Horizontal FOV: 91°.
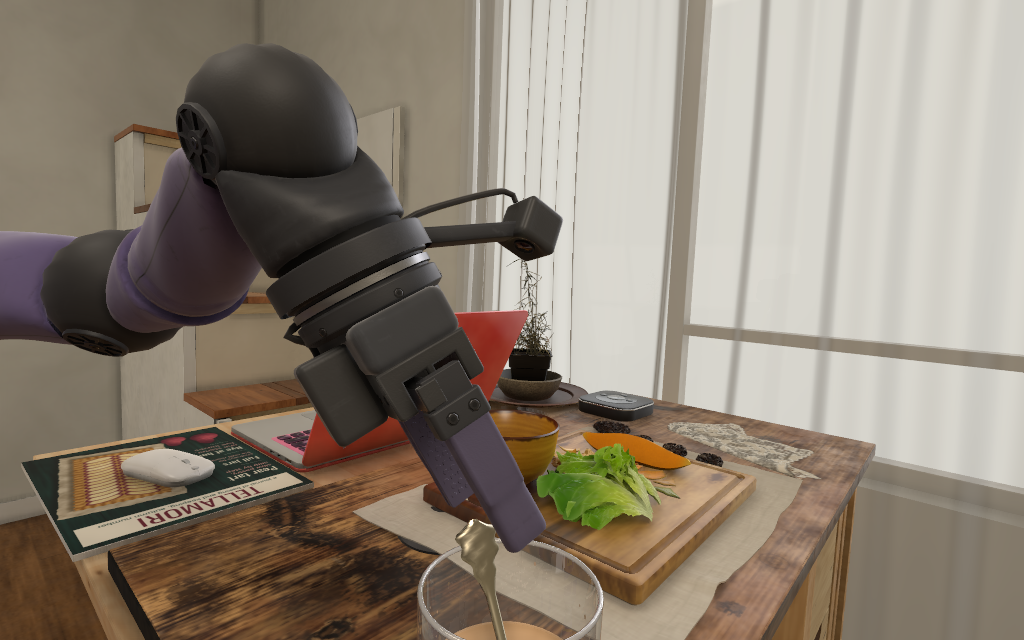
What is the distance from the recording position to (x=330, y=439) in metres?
0.648

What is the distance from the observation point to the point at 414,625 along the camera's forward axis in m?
0.351

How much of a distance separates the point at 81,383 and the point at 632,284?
2.287 meters

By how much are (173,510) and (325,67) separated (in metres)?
1.972

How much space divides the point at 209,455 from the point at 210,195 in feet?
1.966

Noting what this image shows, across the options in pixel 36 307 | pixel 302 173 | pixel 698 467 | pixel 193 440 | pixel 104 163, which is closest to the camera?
pixel 302 173

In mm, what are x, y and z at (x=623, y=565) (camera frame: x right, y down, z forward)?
(88, 193, 400)

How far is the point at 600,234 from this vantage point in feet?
7.399

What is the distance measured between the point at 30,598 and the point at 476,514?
72.09 inches

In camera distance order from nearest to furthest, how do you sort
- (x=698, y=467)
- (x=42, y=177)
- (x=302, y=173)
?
(x=302, y=173) → (x=698, y=467) → (x=42, y=177)

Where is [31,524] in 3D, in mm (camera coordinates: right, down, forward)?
(-1806, 769, 1909)

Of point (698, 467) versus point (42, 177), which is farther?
point (42, 177)

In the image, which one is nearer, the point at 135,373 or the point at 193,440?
the point at 193,440

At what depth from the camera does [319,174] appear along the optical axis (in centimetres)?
19.9

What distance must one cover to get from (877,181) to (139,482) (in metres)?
1.963

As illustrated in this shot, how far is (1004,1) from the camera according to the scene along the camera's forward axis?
1384mm

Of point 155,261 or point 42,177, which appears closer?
point 155,261

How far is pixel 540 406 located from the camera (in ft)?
3.336

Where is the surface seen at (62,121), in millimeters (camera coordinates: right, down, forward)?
(-1714, -757, 1936)

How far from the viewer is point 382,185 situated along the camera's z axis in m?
0.209

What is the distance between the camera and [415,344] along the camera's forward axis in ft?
0.623

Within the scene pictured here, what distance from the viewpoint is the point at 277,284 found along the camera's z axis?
18.9 cm

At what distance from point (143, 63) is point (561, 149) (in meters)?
1.801
